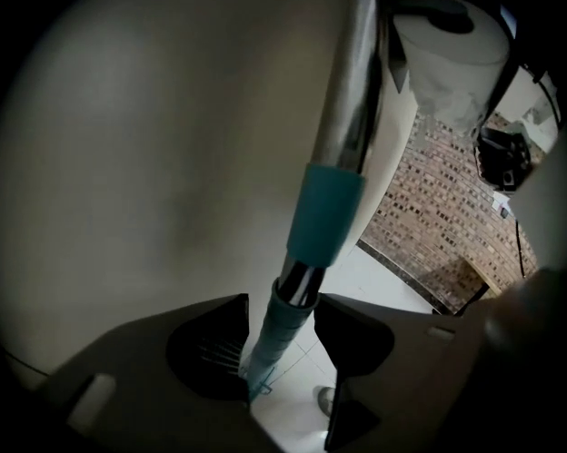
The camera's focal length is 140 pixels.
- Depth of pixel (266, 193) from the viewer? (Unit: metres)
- 0.141 m
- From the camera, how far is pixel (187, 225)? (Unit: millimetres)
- 110 mm
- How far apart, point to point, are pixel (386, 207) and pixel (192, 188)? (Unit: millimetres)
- 2088 mm
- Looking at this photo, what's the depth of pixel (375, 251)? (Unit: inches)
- 69.3 in
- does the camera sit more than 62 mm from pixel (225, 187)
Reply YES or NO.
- YES
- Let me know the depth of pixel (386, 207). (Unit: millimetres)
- 1579 mm
